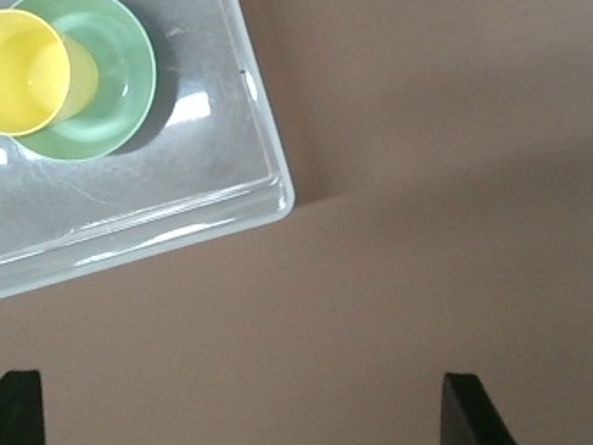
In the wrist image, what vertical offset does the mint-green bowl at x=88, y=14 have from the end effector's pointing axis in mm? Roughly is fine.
up by 138mm

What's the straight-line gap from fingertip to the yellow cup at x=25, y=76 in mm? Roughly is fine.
395mm

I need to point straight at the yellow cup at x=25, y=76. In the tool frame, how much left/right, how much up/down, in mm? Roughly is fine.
left by 180mm, up by 93mm

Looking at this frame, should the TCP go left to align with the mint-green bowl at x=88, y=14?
yep

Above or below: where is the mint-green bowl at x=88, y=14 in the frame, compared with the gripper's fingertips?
above

